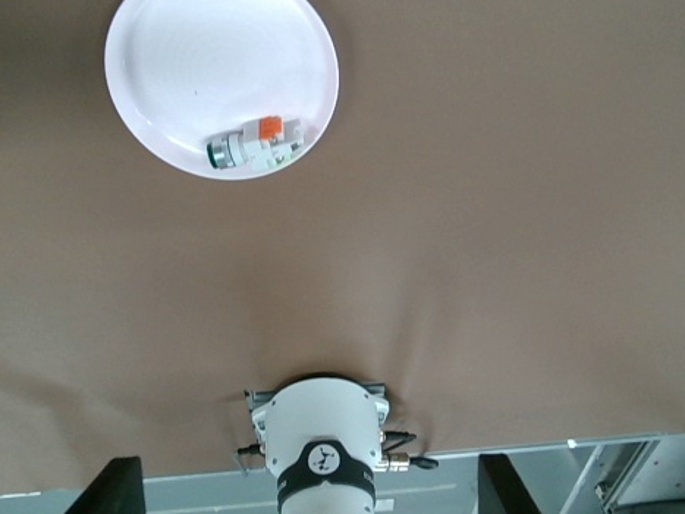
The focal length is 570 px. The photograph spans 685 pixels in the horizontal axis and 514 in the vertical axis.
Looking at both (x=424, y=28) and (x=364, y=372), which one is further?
(x=364, y=372)

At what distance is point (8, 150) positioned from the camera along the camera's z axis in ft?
1.631

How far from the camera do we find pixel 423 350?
72.4cm

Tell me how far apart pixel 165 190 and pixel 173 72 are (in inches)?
4.73

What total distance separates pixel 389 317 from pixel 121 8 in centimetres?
42.7

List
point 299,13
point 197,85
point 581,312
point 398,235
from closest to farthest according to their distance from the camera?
point 299,13
point 197,85
point 398,235
point 581,312

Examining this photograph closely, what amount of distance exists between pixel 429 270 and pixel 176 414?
404 mm

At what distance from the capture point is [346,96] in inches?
19.28

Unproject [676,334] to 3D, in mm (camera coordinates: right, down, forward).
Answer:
(445, 103, 746)

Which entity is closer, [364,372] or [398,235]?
[398,235]

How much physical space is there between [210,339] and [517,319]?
1.227ft

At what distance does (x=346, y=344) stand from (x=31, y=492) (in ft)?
1.904

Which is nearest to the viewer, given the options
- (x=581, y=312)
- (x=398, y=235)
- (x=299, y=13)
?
(x=299, y=13)

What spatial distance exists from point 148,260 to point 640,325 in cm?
60.9

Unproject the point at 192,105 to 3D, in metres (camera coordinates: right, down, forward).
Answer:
(-0.126, -0.128, 0.479)

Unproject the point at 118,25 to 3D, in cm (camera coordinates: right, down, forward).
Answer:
(-16.8, -17.3, 42.3)

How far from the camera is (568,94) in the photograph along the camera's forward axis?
0.505 metres

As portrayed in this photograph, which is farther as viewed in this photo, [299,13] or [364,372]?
[364,372]

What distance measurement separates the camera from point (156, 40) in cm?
44.2

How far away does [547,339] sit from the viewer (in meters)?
0.733

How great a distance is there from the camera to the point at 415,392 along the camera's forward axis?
78.4 cm

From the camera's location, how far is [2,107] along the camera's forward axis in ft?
1.548

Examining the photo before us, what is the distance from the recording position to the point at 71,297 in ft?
2.021
